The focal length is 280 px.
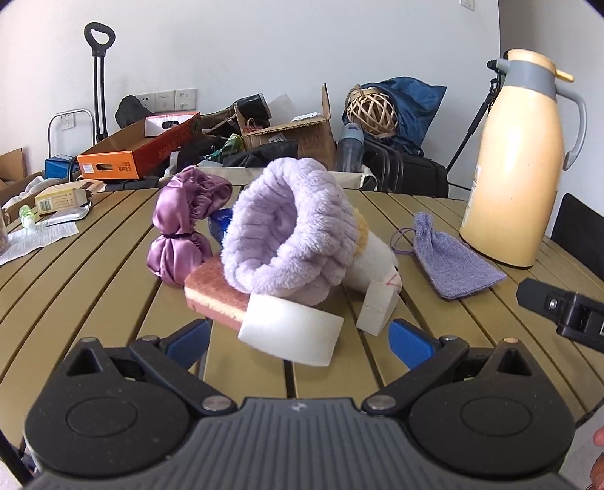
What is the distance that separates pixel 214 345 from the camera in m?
0.19

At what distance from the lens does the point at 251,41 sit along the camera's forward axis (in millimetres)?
845

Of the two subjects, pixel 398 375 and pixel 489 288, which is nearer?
pixel 398 375

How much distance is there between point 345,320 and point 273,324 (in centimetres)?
9.1

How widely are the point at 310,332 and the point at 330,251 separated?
0.05m

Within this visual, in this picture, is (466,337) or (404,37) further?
(404,37)

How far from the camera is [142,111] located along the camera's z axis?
33.02 inches

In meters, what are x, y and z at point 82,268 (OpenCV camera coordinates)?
(-0.258, 0.019, 0.260)

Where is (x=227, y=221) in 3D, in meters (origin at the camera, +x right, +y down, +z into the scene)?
(-0.065, -0.028, 0.246)

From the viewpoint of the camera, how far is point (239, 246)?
0.557ft

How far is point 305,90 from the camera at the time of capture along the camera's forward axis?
96.3 cm

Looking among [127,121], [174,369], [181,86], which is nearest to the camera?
[174,369]

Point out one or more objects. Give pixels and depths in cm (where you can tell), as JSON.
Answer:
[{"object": "fluffy lilac band", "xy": [287, 230]}, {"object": "pink sponge", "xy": [215, 295], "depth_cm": 20.2}, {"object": "white foam block", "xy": [290, 333], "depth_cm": 15.1}]

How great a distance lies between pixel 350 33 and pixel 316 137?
623 millimetres

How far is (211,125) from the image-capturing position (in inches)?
34.91

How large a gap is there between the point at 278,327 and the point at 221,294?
0.220 ft

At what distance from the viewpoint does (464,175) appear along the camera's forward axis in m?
1.15

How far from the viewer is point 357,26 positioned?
0.84m
